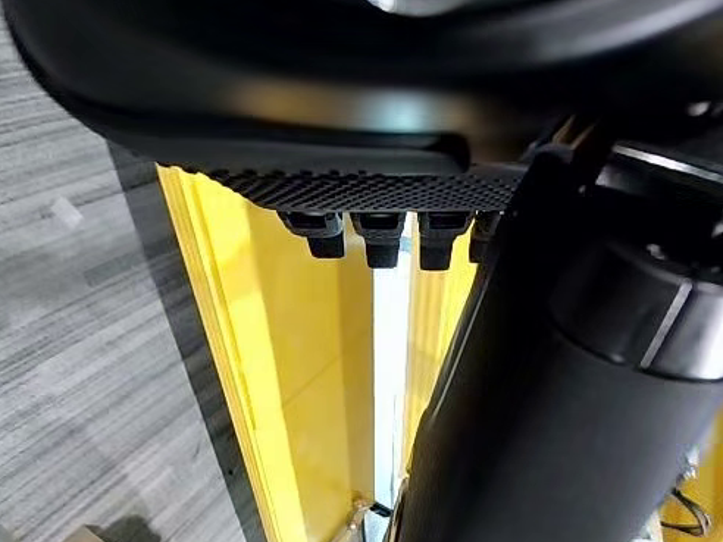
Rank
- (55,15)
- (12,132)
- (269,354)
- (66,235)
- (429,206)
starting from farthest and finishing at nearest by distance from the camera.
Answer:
(269,354)
(66,235)
(12,132)
(429,206)
(55,15)

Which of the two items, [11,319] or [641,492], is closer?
[641,492]

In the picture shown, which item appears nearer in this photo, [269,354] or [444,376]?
[444,376]

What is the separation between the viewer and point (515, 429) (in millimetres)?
58

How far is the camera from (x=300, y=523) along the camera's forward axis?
1075 mm

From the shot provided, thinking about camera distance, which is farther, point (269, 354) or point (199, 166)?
point (269, 354)

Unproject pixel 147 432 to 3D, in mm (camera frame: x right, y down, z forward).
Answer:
(-402, 309, 881)

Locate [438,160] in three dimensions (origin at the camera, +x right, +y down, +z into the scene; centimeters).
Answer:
(1.1, -1.5, 6.2)

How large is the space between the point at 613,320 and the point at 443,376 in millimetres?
32

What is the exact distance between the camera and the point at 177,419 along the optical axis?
0.924m

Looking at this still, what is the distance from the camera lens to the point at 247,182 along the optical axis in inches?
3.48

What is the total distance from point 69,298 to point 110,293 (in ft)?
0.190

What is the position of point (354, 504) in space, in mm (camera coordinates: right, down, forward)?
(-19, 698, 1296)

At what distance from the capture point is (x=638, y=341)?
0.047 metres

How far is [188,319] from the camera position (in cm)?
88.5

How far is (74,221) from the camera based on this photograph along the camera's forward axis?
2.274 ft

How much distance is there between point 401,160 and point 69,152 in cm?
73.4

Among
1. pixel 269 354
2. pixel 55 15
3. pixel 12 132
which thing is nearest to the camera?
pixel 55 15

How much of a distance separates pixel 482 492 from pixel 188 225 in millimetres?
628

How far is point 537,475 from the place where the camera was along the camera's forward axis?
58 millimetres

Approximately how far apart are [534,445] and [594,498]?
1.2 centimetres

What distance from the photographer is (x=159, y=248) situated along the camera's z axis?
2.648ft

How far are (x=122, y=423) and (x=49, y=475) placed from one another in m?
0.121
